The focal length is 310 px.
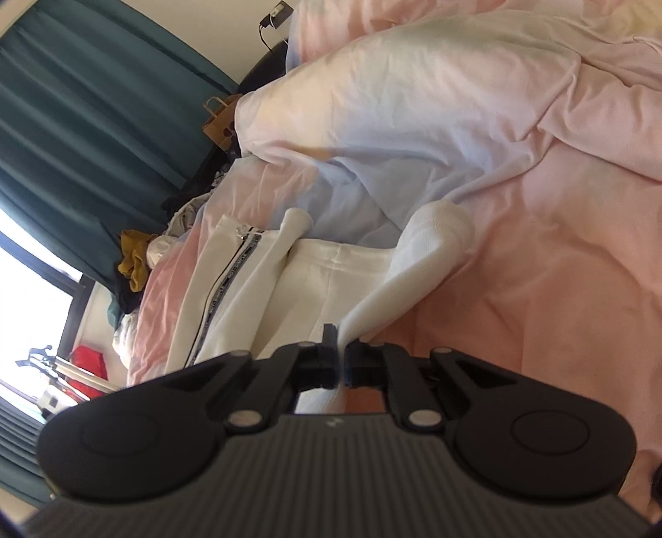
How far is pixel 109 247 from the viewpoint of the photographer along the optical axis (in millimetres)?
1252

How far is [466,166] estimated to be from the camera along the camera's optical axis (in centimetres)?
24.0

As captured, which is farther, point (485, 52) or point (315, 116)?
point (315, 116)

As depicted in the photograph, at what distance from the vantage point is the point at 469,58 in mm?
192

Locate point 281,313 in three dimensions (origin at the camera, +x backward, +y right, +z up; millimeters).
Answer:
(-281, -52, -52)

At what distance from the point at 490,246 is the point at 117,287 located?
147.3 centimetres

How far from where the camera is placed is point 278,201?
44.6 centimetres

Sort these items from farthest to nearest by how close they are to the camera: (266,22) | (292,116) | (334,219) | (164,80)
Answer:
(164,80)
(266,22)
(292,116)
(334,219)

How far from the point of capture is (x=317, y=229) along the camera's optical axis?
0.36 metres

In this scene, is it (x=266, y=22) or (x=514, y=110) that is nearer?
(x=514, y=110)

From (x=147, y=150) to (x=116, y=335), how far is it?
99.5 cm

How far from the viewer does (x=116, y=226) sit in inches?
51.68

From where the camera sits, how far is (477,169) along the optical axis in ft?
0.75

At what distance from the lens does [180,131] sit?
60.22 inches

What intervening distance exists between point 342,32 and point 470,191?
18.85 inches

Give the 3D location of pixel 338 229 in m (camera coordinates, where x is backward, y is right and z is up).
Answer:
(-0.328, 0.002, 0.031)

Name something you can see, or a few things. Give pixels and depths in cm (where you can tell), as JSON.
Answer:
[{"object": "rumpled pale duvet", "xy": [414, 104], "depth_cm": 26.6}, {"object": "ribbed cuff", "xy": [439, 232]}, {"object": "pink sheet", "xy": [538, 269], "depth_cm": 15.4}, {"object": "paper bag", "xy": [219, 120], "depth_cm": 139.9}]

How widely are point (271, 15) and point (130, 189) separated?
1146 mm
